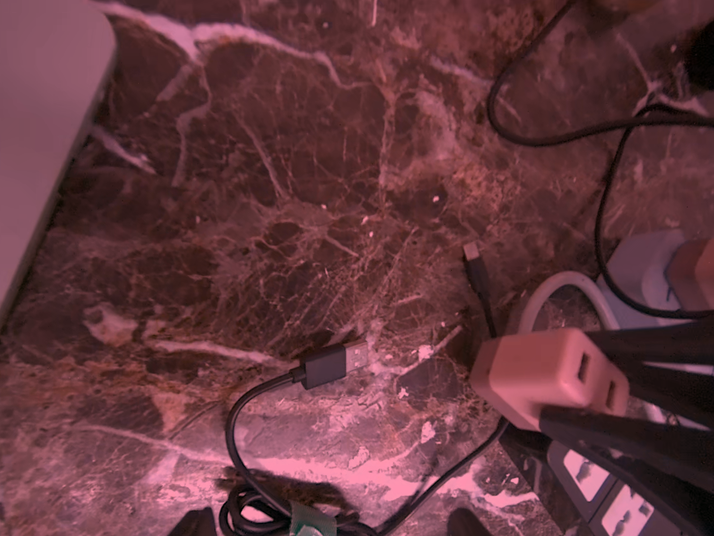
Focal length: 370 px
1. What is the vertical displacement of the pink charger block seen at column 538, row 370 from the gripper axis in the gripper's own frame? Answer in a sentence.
In gripper coordinates, the vertical delta from the gripper's pointing axis to the pink charger block seen at column 538, row 370 is 0.9 centimetres up.
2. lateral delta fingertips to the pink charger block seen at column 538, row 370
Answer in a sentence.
Measured left/right from the fingertips, the pink charger block seen at column 538, row 370 sits 8.2 centimetres right.
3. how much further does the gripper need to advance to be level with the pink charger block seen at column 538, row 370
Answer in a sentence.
The axial distance from the jaws to the pink charger block seen at column 538, row 370 is 5.6 centimetres.
